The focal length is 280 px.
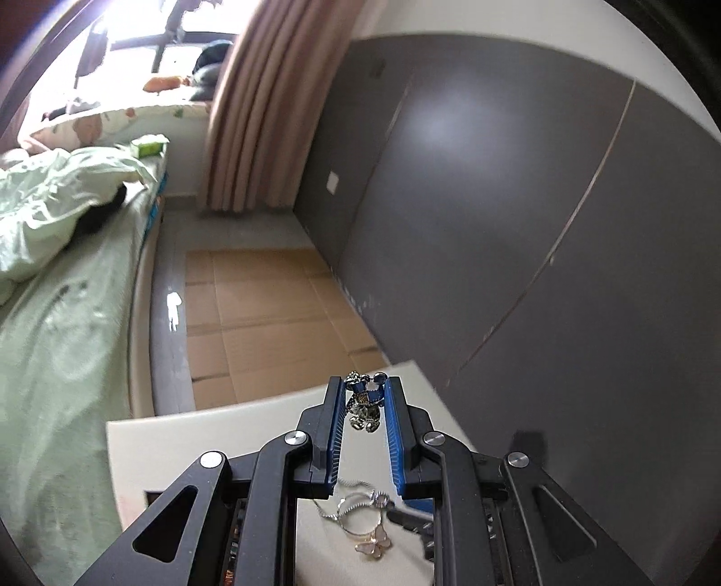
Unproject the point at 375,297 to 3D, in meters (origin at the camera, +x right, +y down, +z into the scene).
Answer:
(0.050, -0.060, 1.052)

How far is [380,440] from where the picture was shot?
1.019ft

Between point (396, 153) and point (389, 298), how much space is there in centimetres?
52.6

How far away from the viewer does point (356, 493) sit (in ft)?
0.830

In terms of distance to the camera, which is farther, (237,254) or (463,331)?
(237,254)

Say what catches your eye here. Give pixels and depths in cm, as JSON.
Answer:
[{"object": "pale butterfly charm", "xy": [374, 543], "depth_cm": 21.1}, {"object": "small silver pendant", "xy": [364, 413], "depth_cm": 11.8}]

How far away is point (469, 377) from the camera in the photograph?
0.731 metres

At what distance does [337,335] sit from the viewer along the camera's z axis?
1027 millimetres

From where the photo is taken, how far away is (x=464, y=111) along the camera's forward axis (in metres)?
0.610

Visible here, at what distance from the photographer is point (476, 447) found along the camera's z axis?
713 mm

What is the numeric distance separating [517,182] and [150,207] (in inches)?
42.31

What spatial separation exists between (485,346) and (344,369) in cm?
46.9

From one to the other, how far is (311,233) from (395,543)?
1.442 meters

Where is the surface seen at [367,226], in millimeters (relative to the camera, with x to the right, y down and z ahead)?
(18, -341, 1048)

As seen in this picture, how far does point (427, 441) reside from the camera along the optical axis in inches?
2.98

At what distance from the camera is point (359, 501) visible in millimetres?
247

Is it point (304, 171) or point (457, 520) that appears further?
point (304, 171)
